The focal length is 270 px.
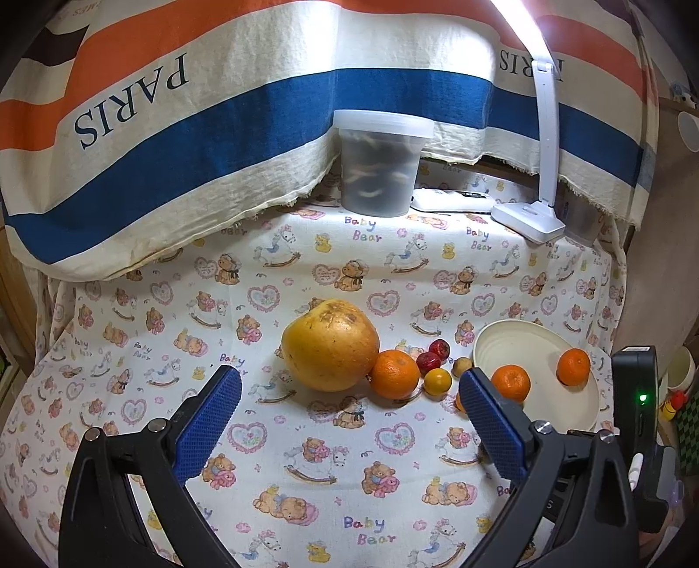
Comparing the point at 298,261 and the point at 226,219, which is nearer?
the point at 226,219

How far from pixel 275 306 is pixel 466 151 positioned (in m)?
0.282

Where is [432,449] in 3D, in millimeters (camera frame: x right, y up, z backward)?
(76, -141, -201)

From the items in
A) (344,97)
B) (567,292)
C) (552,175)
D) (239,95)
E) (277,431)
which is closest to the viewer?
(239,95)

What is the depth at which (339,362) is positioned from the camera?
0.209 m

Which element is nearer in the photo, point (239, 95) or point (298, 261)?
point (239, 95)

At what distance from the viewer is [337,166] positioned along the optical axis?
0.304 metres

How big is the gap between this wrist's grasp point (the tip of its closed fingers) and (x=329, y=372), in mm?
88

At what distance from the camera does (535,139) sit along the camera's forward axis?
0.253 metres

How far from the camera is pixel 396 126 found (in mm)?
201

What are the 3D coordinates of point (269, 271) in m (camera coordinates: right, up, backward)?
(-0.081, 0.021, -0.269)

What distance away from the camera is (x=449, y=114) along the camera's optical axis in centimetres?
23.5

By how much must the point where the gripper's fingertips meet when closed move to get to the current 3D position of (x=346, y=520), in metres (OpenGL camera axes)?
(-0.001, -0.136, -0.015)

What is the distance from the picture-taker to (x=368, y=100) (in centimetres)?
25.1

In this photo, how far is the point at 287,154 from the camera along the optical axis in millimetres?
202

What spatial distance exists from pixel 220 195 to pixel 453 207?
0.257 meters

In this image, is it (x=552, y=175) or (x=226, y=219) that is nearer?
(x=226, y=219)

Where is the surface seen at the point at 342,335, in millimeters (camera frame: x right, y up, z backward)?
(-4, -36, -213)

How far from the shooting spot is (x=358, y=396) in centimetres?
25.2

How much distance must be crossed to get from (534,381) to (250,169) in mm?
378

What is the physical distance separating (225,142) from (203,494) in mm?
286

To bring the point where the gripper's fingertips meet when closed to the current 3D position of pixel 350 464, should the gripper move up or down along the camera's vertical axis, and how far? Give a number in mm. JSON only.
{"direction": "down", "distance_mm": 108}

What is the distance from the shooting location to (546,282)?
306 mm

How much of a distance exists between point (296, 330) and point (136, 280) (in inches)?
8.79

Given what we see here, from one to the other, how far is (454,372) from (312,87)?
1.038ft

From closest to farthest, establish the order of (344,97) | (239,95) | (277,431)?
1. (239,95)
2. (277,431)
3. (344,97)

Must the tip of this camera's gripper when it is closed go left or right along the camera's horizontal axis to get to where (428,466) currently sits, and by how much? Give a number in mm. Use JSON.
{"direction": "right", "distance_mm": 69}
